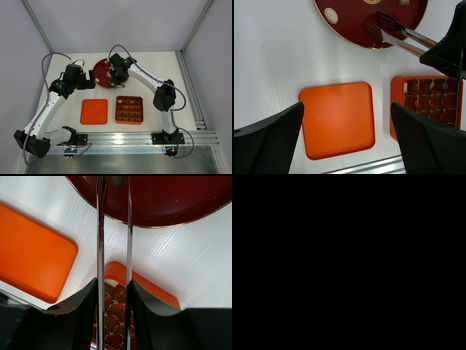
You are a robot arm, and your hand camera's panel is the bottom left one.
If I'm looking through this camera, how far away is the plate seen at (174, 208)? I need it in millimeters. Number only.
221

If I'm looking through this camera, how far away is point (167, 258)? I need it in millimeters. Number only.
265

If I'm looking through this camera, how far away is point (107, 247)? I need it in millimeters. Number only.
272

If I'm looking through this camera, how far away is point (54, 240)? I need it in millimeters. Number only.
278

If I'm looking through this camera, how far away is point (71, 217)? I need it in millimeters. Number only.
254

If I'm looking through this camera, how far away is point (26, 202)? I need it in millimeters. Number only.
252

